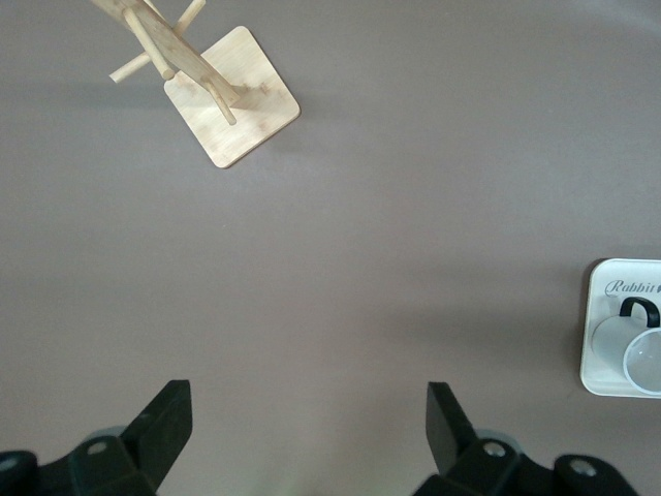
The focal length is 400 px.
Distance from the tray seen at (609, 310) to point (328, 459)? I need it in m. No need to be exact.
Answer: It comes to 0.52 metres.
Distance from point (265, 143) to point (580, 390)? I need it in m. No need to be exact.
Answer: It comes to 0.65 metres.
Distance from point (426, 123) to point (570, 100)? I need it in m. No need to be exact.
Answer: It comes to 0.22 metres.
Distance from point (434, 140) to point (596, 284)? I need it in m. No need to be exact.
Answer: It comes to 0.34 metres.
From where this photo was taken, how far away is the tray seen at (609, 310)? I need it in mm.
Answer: Close to 626 millimetres.
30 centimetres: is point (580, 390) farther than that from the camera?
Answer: yes
